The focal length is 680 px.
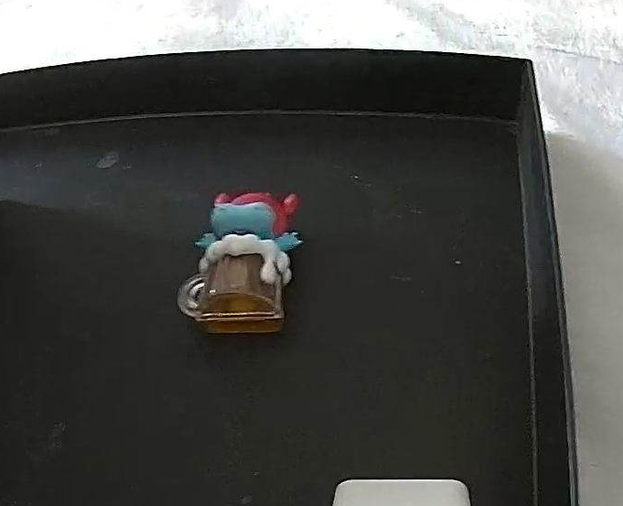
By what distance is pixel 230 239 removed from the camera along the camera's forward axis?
0.756 feet

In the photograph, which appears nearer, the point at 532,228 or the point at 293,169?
the point at 532,228

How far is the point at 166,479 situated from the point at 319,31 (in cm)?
27.9

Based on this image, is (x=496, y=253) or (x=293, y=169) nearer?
(x=496, y=253)

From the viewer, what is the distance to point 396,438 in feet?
0.64

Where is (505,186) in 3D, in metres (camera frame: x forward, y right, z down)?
(0.266, 0.077, -0.028)

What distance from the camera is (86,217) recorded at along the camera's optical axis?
10.97 inches

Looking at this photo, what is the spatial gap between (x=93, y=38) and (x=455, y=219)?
293 mm

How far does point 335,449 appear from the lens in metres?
0.20

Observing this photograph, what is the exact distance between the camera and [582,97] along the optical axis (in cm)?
31.6

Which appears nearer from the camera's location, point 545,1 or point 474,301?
point 474,301

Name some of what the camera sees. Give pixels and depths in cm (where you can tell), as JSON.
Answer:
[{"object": "beer-mug figurine", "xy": [242, 280], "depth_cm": 22.3}, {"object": "black tray", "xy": [529, 227]}]

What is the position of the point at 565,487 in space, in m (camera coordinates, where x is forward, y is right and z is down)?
(0.154, 0.063, 0.057)

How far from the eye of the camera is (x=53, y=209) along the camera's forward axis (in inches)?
11.23

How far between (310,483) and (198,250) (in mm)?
105

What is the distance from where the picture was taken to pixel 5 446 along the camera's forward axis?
0.21 metres

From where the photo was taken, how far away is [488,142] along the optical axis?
0.28m

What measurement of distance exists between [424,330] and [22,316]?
0.15 metres
